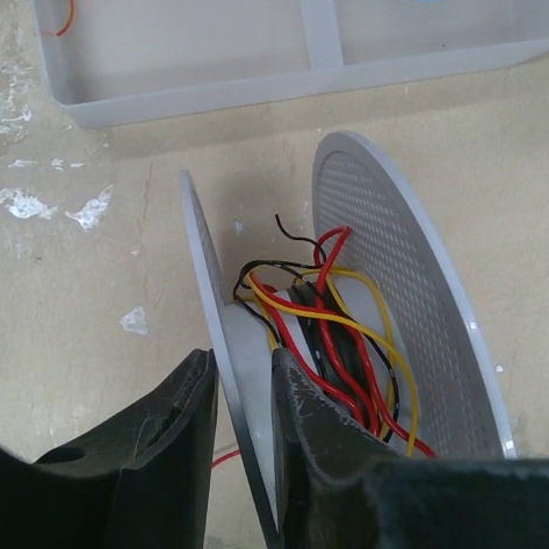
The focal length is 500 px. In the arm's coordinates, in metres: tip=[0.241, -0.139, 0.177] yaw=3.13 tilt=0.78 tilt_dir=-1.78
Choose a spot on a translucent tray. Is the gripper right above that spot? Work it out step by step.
Translucent tray: pixel (161, 55)
Spot straight below the gripper: (206, 297)
Gap right in the image: about -0.027 m
Gap up in the image: about 0.143 m
Image right, in the arm's axes = (cos(yaw), sin(yaw)) = (cos(3.13), sin(3.13)) = (-1.000, 0.012)
Image up, in the arm's axes = (-sin(yaw), cos(yaw)) = (-0.012, -1.000)
Move = gap right * image right + gap up * image up = -0.027 * (-1.000, 0.012) + 0.143 * (-0.012, -1.000) = (0.025, -0.143) m
Goal = tip + move = (0.241, -0.139) + (0.025, -0.143) = (0.266, -0.282) m
Length of the move = sqrt(0.025^2 + (-0.143)^2) = 0.145 m
Lined up (within 0.02 m)? 0.145 >= 0.02, so no
